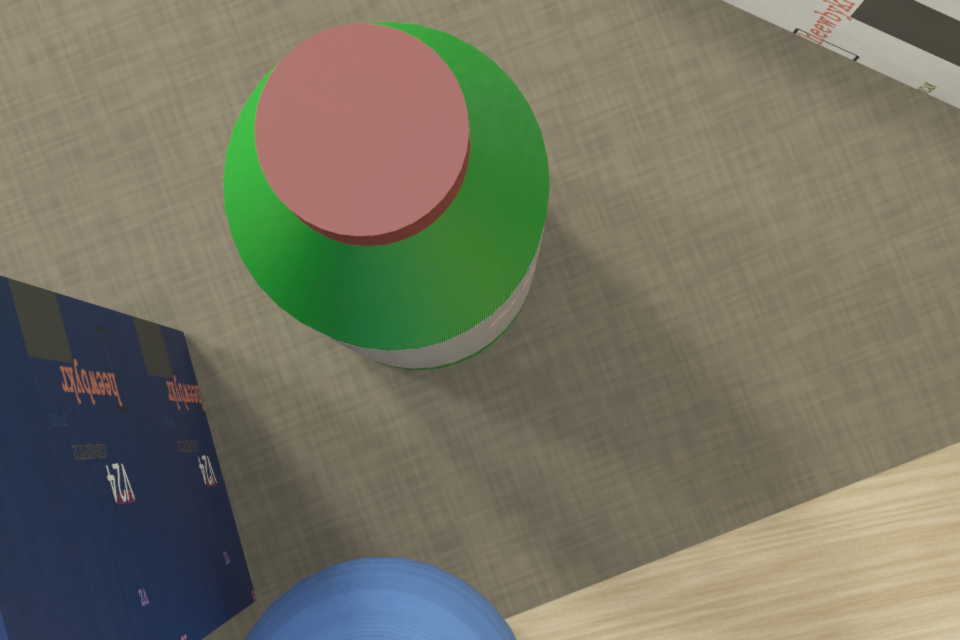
depth to the bottle @ (390, 192):
9.3 inches
the point at (246, 122) or the point at (681, 98) farther away:
the point at (681, 98)
the point at (174, 421) distance from viewpoint:
14.3 inches
range to the point at (842, 602):
15.8 inches
lens-to-point at (177, 261) distance:
16.1 inches
the point at (368, 383) camera distance:
16.0 inches
the point at (231, 330) observed depth:
16.0 inches
